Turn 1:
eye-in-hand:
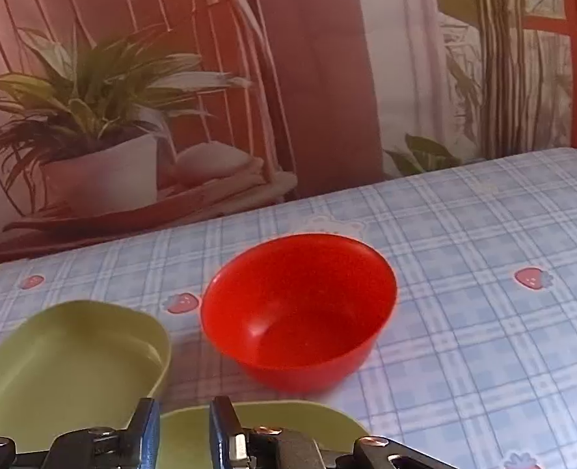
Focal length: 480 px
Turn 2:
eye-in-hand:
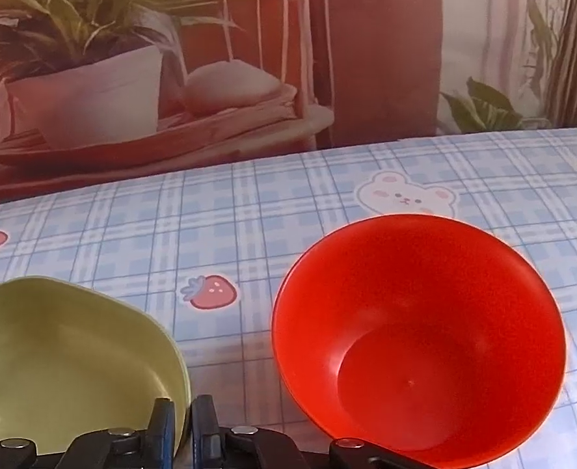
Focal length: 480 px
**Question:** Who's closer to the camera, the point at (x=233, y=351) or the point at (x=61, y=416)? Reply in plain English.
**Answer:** It's the point at (x=61, y=416).

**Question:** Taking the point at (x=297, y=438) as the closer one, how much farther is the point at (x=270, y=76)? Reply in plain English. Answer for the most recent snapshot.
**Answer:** 23.4 cm, approximately.

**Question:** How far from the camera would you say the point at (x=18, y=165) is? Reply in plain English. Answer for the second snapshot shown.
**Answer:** The point at (x=18, y=165) sits about 42.9 cm away.

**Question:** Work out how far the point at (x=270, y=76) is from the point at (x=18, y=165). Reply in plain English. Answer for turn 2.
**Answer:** Looks like 26.0 cm.

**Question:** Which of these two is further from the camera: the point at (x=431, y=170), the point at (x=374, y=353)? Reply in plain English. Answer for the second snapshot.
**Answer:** That would be the point at (x=431, y=170).

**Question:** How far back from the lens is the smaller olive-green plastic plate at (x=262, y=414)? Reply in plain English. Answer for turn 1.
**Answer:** 22.5 cm from the camera.

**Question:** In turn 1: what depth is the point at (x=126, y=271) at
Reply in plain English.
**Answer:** It's about 41.9 cm away.

